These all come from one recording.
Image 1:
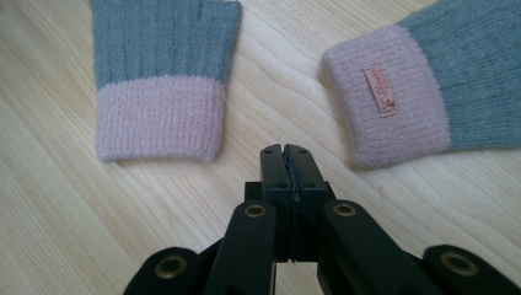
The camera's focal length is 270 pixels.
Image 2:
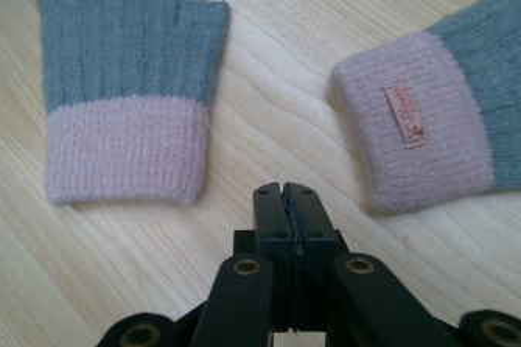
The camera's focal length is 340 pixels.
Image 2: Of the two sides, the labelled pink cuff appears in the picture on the right.
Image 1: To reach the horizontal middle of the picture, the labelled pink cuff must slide left.
